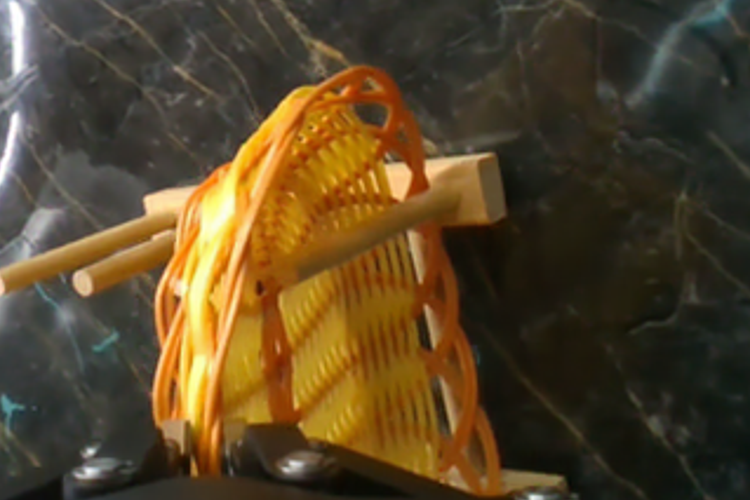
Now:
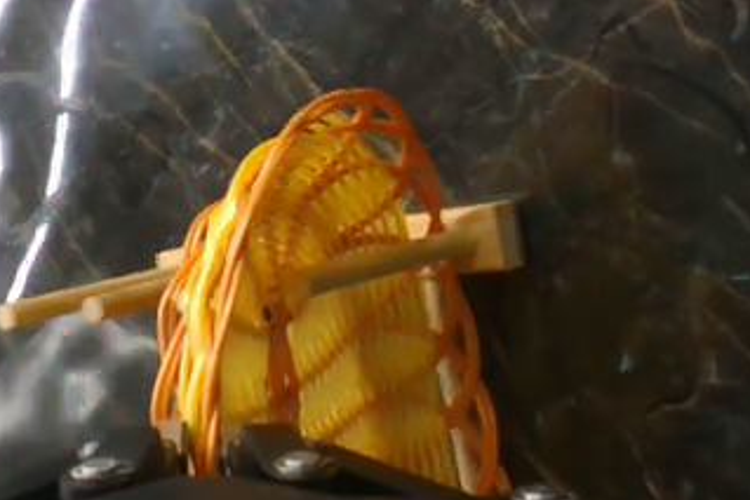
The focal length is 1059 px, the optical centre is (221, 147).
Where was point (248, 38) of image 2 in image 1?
out of view
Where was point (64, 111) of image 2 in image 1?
[26, 36]
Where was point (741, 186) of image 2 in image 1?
[725, 118]
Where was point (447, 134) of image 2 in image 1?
[430, 65]
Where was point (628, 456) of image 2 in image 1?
[611, 369]
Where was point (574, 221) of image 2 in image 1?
[559, 151]
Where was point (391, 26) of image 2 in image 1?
out of view
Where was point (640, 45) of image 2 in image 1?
out of view
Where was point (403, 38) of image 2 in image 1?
out of view
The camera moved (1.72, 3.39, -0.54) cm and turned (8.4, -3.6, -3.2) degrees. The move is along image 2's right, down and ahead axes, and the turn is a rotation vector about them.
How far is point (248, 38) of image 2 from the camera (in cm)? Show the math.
In image 1: out of view, so can't triangulate
Estimated depth ≈ 42.1 cm
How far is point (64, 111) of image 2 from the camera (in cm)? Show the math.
In image 1: (26, 36)
Lens distortion: small
Without the rotation = (26, 36) rotated by (-8.4, 3.6, 3.2) degrees = (97, 183)
Parallax in y = 183 − 111 = 72 px
Pixels from centre = 183 − 147 = 36 px
Depth = (focal length × move down − pixels from centre × move ahead) / parallax = (1059 × 3.39 − 36 × (-0.54)) / 72 = (3590.01 − (-19.44)) / 72 = 3609.45 / 72 = 50.1 cm
